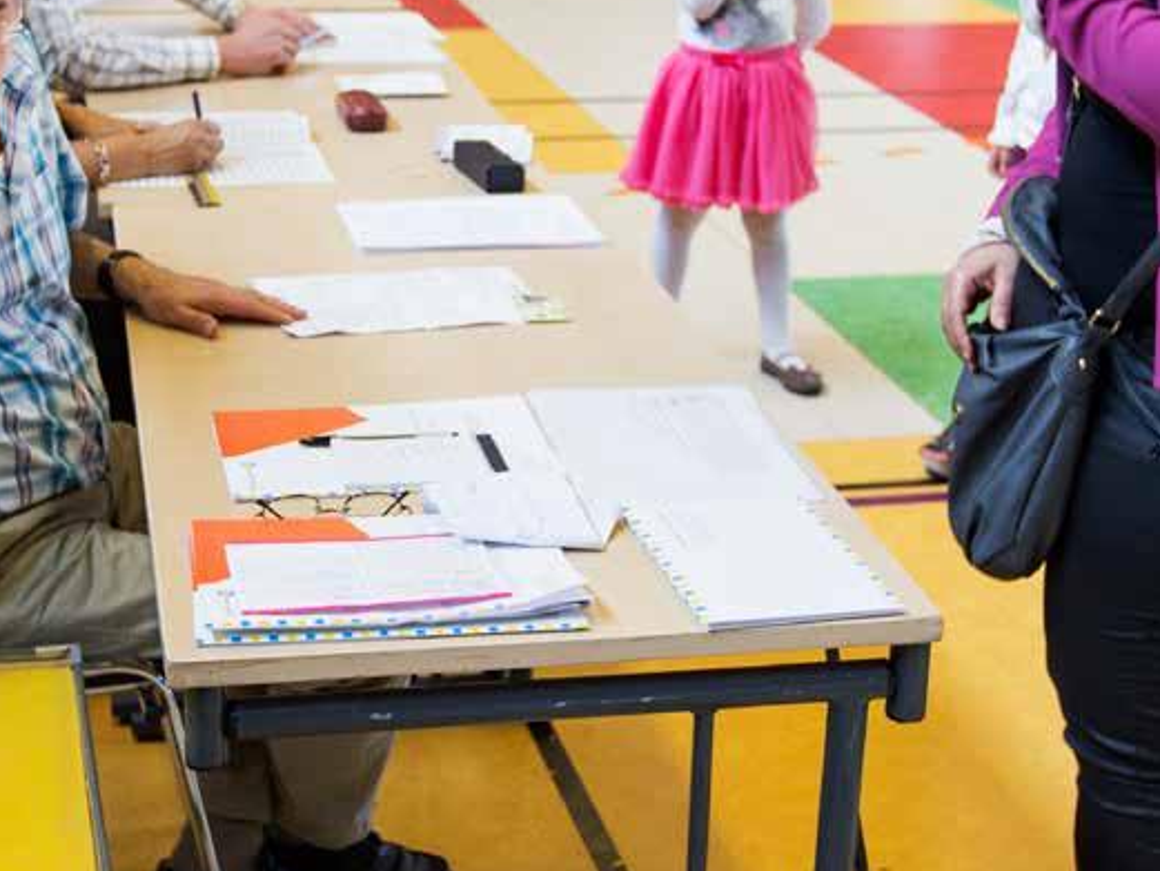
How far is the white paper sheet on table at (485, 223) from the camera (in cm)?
317.8
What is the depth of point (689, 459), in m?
2.40
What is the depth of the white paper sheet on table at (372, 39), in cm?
435.2
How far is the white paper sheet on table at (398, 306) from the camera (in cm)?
285.2
